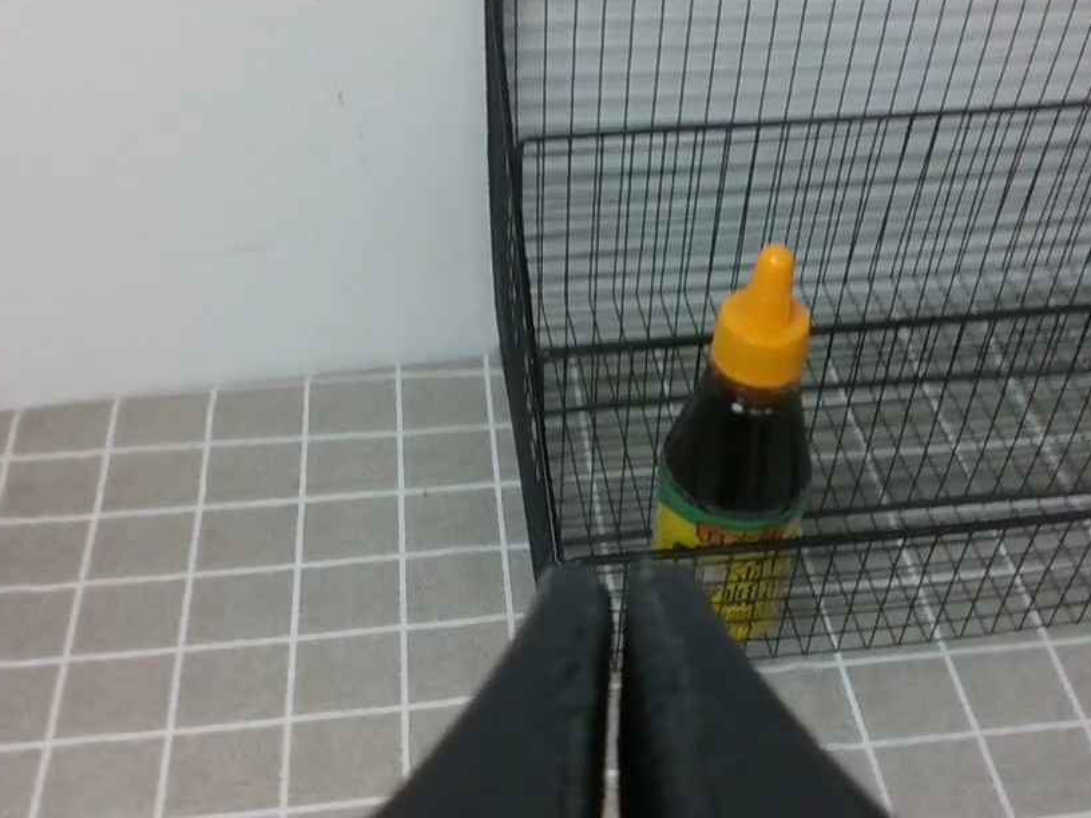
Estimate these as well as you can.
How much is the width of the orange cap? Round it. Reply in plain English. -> Just about 3 cm.
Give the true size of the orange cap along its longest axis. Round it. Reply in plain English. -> 5 cm, roughly.
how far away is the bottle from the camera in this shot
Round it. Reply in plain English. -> Its depth is about 43 cm.
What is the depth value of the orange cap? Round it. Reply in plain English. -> Close to 40 cm.
